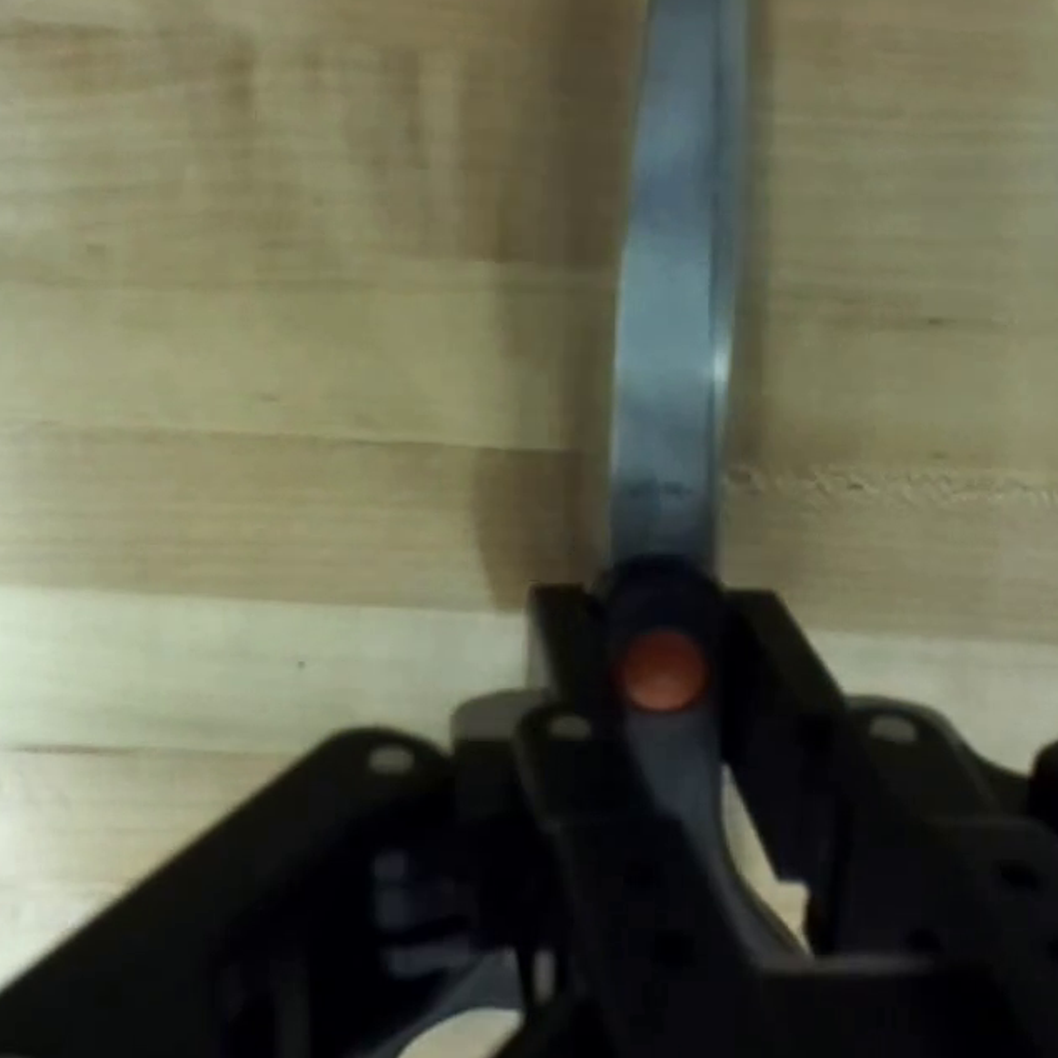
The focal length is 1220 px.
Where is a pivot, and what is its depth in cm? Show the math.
Pixel: (662, 670)
Edges: (663, 628), (663, 712)
Size in pixels = 712 - 628 = 84 px
Real size ≈ 1.1 cm
Distance = focal length × real size / size in pixels = 1220 × 1.1 / 84 = 16.0 cm
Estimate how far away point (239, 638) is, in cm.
18.7
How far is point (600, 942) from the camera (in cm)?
8.8
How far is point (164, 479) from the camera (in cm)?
17.8
